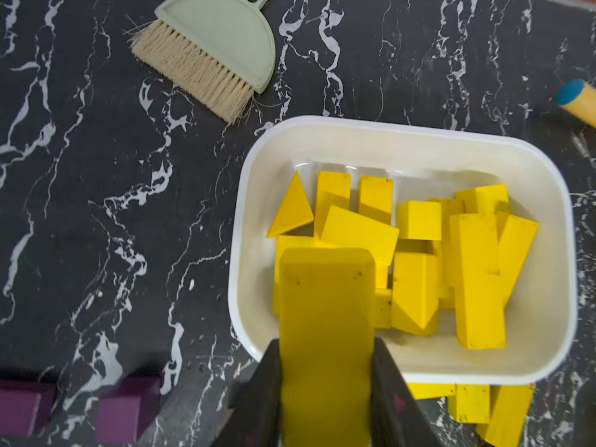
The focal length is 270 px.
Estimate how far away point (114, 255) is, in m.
0.229
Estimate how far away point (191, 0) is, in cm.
25.6
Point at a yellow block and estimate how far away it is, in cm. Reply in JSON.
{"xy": [328, 277], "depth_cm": 7.9}
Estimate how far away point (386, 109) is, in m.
0.265
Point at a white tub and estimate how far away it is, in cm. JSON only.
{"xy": [434, 162], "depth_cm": 23.0}
